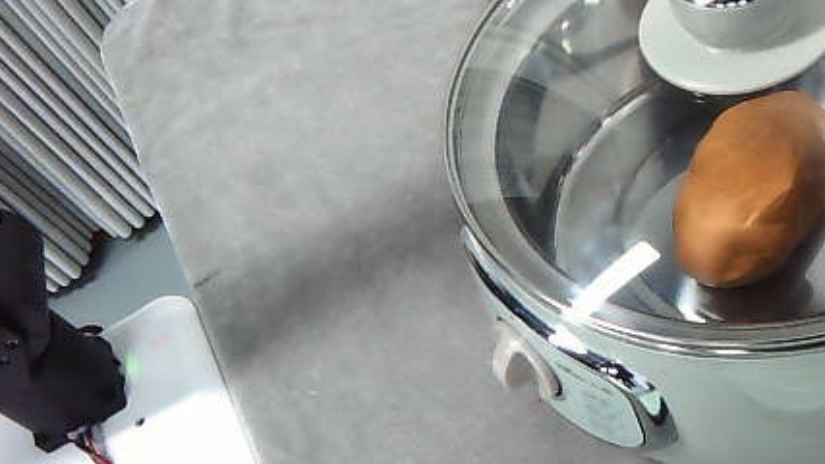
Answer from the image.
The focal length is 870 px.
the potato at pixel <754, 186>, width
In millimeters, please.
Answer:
About 63 mm.
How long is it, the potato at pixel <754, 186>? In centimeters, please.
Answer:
About 9.0 cm.
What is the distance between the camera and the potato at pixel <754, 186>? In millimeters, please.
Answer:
About 351 mm.
